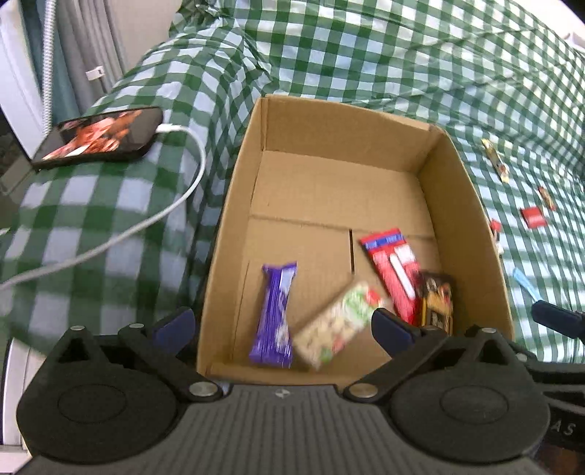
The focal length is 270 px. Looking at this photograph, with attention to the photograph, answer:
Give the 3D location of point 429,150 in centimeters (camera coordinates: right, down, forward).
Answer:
(22.4, -14.5, 36.0)

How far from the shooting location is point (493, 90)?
44.9 cm

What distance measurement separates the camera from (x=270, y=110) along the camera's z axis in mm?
342

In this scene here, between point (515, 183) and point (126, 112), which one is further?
point (515, 183)

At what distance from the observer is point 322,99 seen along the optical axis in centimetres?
52.6

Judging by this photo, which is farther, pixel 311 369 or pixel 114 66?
pixel 114 66

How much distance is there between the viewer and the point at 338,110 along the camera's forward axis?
33.4 cm

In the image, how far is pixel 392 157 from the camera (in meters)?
0.390

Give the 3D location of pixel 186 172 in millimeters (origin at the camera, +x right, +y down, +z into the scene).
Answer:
(-104, -75, 267)

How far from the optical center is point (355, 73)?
50.3cm

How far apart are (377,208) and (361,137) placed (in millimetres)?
107

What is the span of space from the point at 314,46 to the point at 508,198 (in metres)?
0.541

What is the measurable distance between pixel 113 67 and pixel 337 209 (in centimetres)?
83.0

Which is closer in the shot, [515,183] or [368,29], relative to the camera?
[368,29]

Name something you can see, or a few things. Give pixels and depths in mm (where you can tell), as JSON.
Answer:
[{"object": "dark brown-and-gold bar", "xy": [436, 297], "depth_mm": 274}, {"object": "white cable", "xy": [176, 204]}, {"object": "red packet", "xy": [393, 270], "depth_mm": 308}, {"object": "blurred green-and-white snack pack", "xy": [339, 324], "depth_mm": 253}, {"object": "open cardboard box", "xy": [457, 204], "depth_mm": 301}, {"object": "purple bar", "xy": [275, 318], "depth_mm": 247}]

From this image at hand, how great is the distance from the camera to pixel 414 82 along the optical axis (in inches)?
18.43

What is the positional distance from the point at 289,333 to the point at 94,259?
19.8 cm

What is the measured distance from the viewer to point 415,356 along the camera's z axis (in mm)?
73
